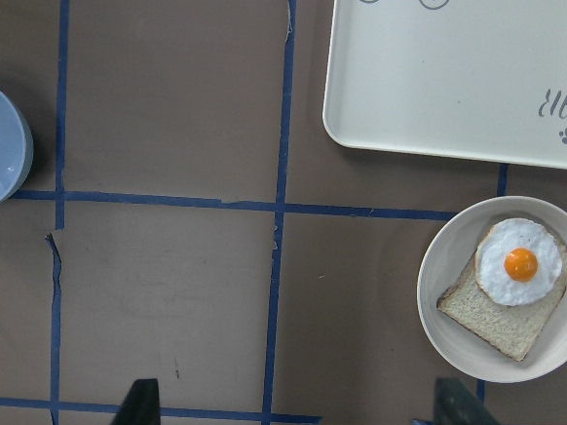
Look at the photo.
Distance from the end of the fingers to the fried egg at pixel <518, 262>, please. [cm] 39.8 cm
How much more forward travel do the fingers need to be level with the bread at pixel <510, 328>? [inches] 12.5 in
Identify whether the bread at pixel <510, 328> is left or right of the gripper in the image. right
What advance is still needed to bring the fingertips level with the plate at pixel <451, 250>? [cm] 33.6 cm
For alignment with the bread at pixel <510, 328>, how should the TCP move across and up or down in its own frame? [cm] 25.5 cm to the right / 8.6 cm down
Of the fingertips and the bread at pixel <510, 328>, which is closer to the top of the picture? the bread at pixel <510, 328>
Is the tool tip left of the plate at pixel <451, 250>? yep
